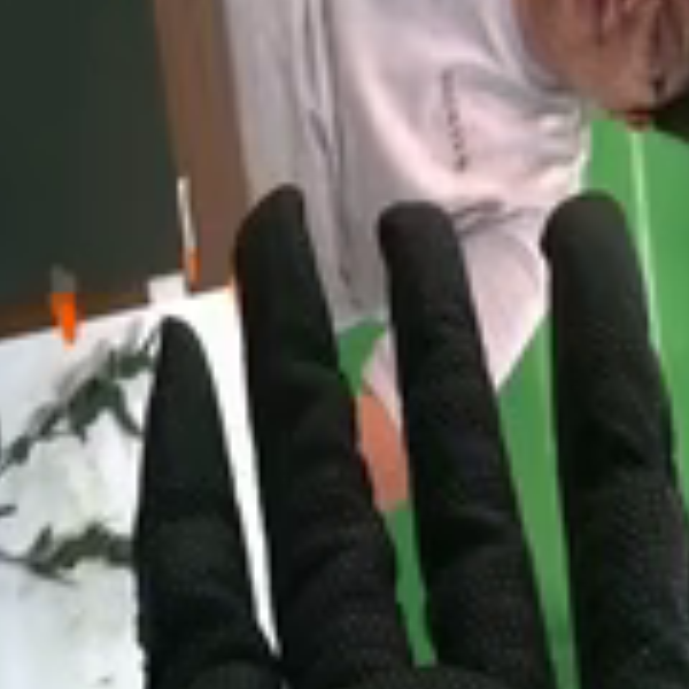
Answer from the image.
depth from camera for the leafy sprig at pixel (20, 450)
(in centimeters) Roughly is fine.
25 centimeters
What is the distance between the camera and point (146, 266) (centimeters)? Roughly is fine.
35 centimeters
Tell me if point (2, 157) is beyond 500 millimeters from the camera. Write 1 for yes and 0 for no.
0
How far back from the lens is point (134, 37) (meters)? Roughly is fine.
0.37 meters
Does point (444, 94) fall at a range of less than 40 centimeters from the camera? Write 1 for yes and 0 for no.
0
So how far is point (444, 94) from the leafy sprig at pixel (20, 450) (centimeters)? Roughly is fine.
56 centimeters
